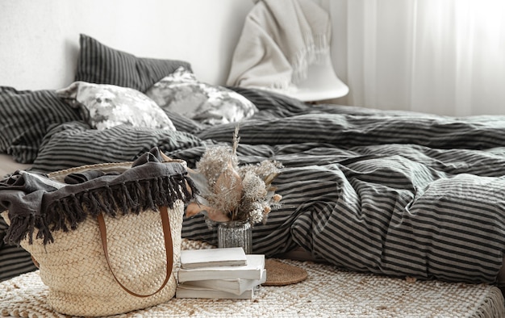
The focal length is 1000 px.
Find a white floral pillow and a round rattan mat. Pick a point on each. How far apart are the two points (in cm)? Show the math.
White floral pillow: at (114, 106), depth ≈ 383.2 cm
Round rattan mat: at (282, 274), depth ≈ 287.2 cm
Gap across the image ≈ 81.5 cm
Depth gap = 383.2 - 287.2 = 96.0 cm
Distance = √(gap across the image² + depth gap²) = √(81.5² + 96.0²) = 125.9 cm
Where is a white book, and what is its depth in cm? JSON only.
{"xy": [226, 270], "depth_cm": 268.5}
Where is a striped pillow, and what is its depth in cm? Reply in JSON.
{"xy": [120, 66], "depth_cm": 435.8}
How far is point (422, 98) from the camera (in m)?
5.445
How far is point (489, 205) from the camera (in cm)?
278.9
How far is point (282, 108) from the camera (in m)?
4.605
